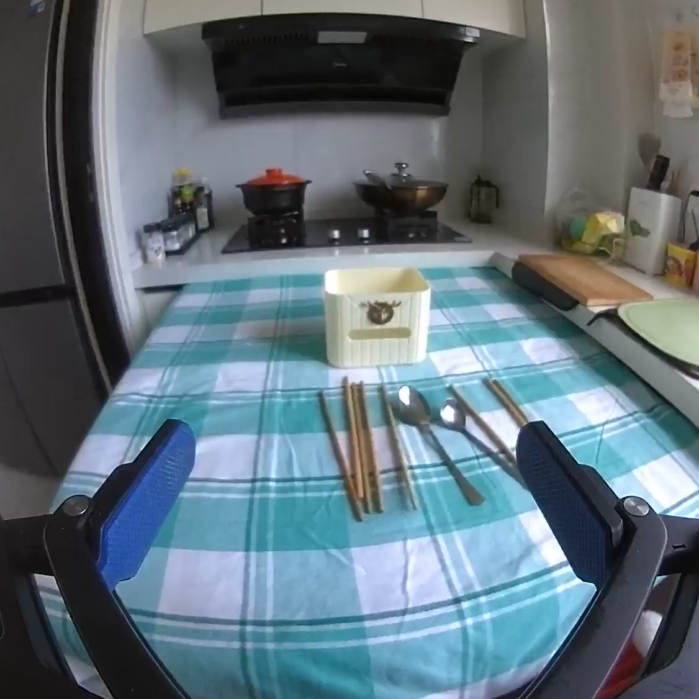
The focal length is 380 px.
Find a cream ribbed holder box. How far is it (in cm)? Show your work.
Pixel: (375, 308)
Endpoints: (326, 319), (428, 314)
Size in the image = √((428 - 326)² + (319 - 314)²) = 102 px
True size ≈ 15.8 cm
Distance from the camera = focal length · true size / size in the image = 380 · 15.8 / 102 = 58.9 cm
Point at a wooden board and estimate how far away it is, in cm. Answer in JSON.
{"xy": [586, 280], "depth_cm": 75.4}
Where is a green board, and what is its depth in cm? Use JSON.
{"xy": [683, 327], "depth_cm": 54.1}
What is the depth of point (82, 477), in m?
0.35
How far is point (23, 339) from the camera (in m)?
0.88
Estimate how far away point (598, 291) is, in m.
0.70
